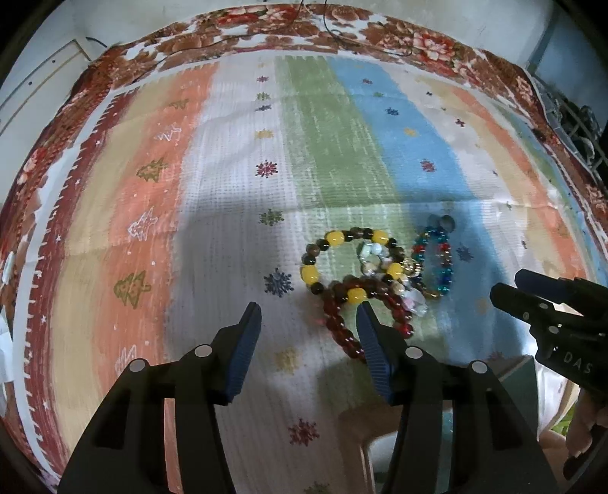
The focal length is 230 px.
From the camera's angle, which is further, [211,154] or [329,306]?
[211,154]

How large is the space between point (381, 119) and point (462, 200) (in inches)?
6.10

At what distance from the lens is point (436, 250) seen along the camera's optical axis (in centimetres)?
20.2

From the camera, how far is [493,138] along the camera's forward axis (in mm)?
315

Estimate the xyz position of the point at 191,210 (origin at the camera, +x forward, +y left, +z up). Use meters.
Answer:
(0.195, 0.107, 0.037)

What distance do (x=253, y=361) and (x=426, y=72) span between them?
2.316 ft

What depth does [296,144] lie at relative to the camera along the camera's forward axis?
0.789 ft

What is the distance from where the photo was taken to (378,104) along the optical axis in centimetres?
29.8

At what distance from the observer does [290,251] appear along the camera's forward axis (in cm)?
18.8

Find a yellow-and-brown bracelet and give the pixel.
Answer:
(315, 262)

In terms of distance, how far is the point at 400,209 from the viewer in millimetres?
216

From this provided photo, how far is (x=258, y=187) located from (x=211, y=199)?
0.152 ft

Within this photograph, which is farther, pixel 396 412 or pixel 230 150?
pixel 230 150

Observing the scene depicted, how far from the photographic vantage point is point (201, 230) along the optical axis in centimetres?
18.8

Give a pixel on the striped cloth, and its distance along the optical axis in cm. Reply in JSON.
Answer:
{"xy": [236, 160], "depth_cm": 22.3}

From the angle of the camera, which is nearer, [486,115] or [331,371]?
[331,371]

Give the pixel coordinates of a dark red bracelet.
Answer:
[334,323]

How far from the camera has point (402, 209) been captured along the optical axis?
216 millimetres

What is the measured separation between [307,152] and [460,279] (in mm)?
205

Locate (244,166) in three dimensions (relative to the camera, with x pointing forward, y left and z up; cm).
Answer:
(22.1, 6.5, 8.6)
